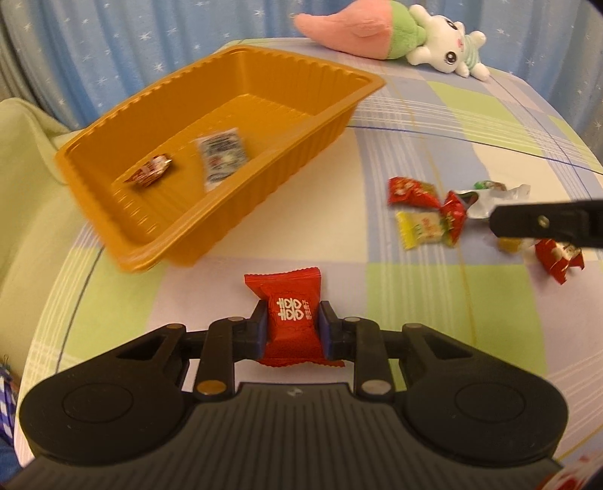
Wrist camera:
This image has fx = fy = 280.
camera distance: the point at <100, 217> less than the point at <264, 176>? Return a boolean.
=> True
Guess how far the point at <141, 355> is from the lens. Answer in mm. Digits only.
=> 74
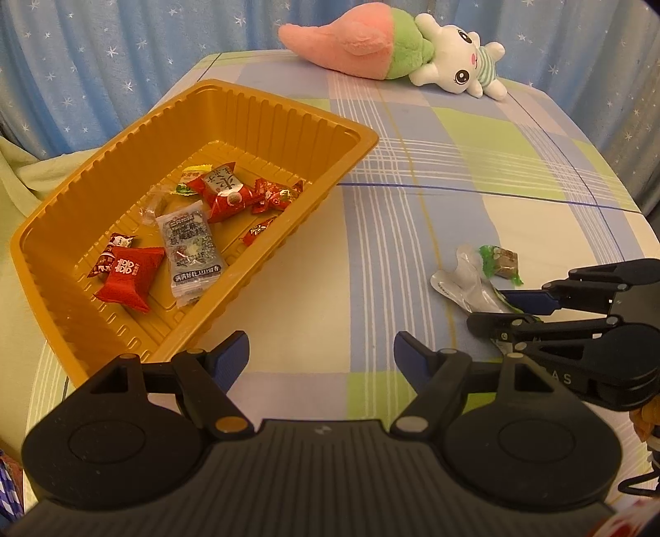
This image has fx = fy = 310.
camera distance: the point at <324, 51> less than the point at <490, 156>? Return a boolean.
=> False
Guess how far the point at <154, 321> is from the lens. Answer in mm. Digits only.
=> 205
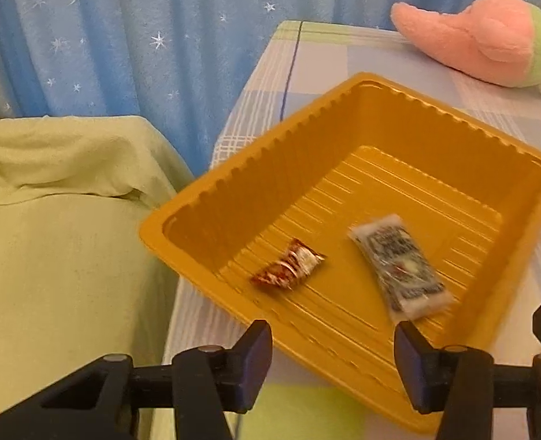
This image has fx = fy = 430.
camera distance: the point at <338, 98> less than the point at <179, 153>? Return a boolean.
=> True
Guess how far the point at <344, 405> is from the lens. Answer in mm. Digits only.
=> 248
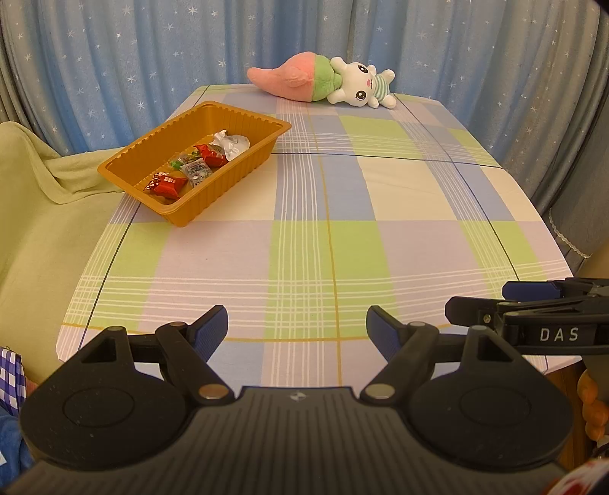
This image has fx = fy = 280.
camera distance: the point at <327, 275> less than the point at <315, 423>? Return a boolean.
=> False
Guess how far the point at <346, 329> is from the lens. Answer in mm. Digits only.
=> 294
